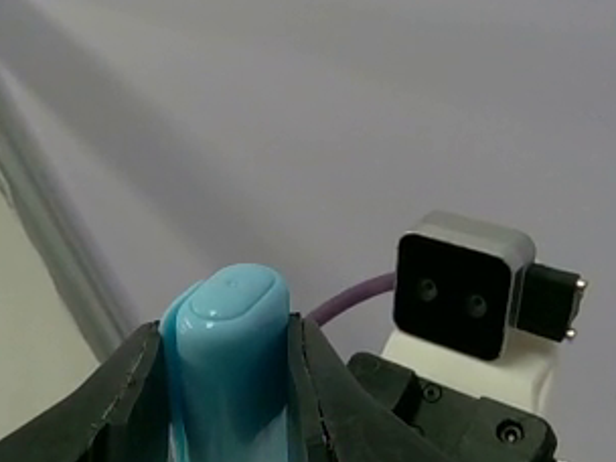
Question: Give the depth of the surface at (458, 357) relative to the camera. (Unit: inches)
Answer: 10.9 in.

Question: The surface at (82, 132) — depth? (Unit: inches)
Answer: 27.1 in.

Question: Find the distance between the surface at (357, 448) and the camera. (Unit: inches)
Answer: 3.4 in.

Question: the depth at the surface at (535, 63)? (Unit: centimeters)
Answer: 53.9 cm.

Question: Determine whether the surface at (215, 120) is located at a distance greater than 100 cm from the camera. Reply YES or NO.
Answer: NO.

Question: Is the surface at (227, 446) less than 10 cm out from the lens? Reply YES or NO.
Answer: NO.

